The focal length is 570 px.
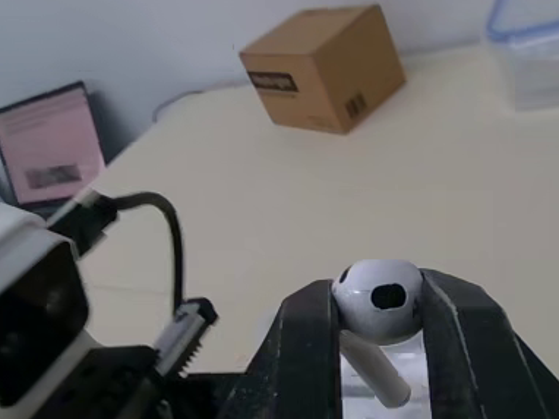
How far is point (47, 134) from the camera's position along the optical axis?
1123 mm

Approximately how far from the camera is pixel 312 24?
61.7 cm

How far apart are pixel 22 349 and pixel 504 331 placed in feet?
0.487

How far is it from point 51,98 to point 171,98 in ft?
0.903

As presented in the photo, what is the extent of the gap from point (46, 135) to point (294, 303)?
3.749ft

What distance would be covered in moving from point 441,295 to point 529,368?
0.019m

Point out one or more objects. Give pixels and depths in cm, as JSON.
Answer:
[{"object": "earbud", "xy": [378, 298], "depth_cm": 9.5}]

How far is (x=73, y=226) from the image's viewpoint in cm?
19.6

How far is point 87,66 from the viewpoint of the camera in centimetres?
99.0

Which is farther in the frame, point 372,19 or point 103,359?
point 372,19

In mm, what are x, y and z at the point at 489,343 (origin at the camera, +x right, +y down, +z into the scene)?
(26, 17, 69)

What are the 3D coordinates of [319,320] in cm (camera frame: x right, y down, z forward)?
(0.6, 1.5, 7.9)

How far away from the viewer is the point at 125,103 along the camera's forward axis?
1004mm

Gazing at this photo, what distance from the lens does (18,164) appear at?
4.005 feet

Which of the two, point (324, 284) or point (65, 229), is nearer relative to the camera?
point (324, 284)

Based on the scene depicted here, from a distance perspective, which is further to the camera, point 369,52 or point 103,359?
point 369,52

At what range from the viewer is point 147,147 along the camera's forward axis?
0.825 meters

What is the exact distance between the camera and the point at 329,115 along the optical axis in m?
0.591
